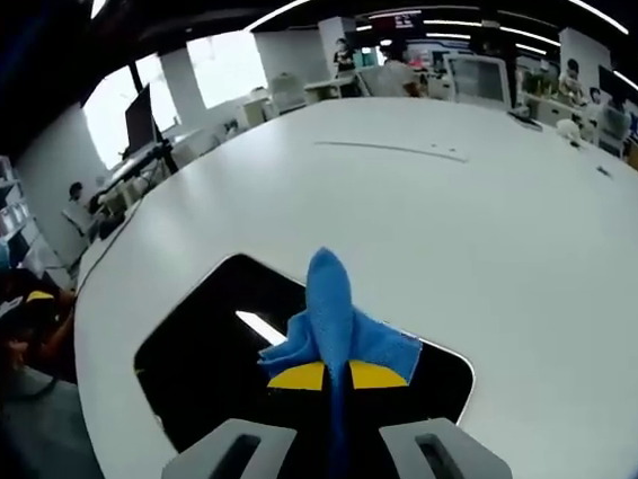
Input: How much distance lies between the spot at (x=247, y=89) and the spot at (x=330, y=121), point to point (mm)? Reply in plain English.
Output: Straight-line distance, the spot at (x=247, y=89) to the spot at (x=330, y=121): 4914 millimeters.
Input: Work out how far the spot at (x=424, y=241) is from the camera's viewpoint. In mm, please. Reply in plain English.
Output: The camera's distance to the spot at (x=424, y=241) comes out to 192 millimeters.
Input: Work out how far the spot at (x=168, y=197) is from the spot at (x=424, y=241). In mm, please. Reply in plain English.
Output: The spot at (x=424, y=241) lies at a distance from the spot at (x=168, y=197) of about 522 millimeters.
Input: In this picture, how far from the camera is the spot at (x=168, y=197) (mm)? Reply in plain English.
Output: The spot at (x=168, y=197) is at a depth of 464 millimeters.
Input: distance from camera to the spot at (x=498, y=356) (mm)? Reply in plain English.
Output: Seen from the camera, the spot at (x=498, y=356) lies at a depth of 103 millimeters.
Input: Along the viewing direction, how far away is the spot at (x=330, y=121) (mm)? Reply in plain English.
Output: The camera's distance to the spot at (x=330, y=121) comes out to 612 millimeters.
